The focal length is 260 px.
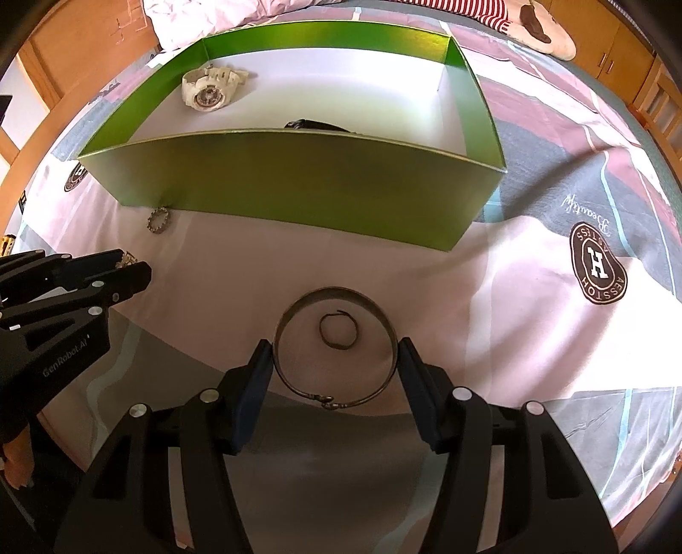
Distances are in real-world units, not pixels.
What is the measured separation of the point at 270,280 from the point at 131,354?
0.113 m

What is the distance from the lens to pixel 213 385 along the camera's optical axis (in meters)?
0.126

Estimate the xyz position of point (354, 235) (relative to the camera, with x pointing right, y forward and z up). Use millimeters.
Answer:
(10, 155, 25)

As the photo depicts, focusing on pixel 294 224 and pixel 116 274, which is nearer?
pixel 116 274

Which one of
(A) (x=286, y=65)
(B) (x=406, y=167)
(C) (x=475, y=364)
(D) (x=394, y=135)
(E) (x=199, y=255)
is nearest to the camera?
(B) (x=406, y=167)

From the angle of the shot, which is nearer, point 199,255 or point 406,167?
point 406,167

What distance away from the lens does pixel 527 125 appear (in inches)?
8.05

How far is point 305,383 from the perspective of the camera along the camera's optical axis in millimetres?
127

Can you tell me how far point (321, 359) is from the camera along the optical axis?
131mm

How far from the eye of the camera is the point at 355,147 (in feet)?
0.304

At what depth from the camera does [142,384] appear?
0.407 feet

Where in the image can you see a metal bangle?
(298,311)

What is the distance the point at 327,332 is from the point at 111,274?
126 millimetres

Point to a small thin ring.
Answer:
[338, 330]

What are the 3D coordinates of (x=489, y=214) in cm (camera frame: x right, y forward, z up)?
(10.8, 16.0, 4.4)

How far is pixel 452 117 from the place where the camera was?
0.548ft

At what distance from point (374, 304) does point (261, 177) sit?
0.088 meters

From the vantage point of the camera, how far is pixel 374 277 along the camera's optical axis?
14.6cm

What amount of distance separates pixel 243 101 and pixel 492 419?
31.2 centimetres
